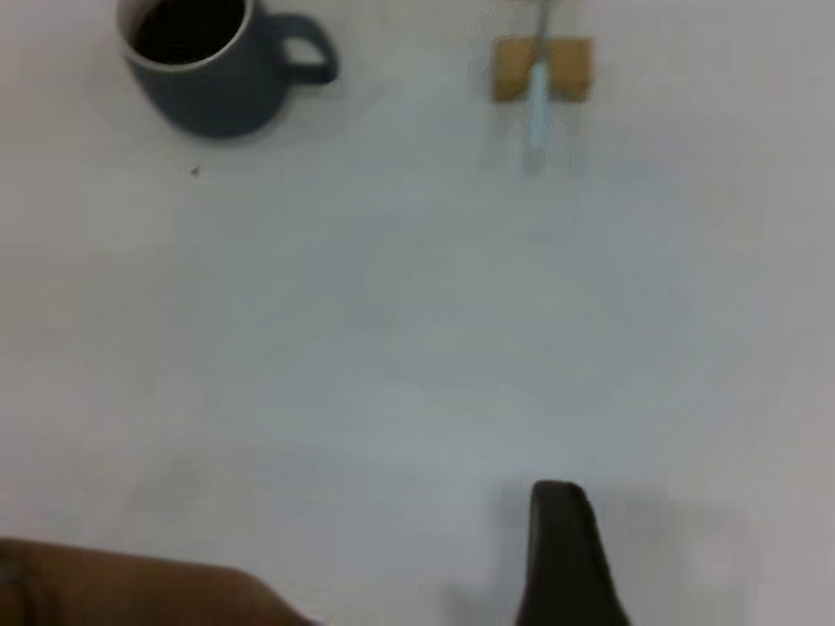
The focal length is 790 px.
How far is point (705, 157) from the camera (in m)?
0.507
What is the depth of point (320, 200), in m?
0.510
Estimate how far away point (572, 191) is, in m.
0.505
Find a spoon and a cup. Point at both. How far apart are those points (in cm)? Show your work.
Spoon: pixel (536, 111), depth ~ 47.8 cm
Cup: pixel (215, 65), depth ~ 44.9 cm
Gap across the image ~ 18.6 cm
Depth gap = 47.8 - 44.9 = 2.9 cm
Distance = sqrt(gap across the image**2 + depth gap**2) = sqrt(18.6**2 + 2.9**2) = 18.8 cm
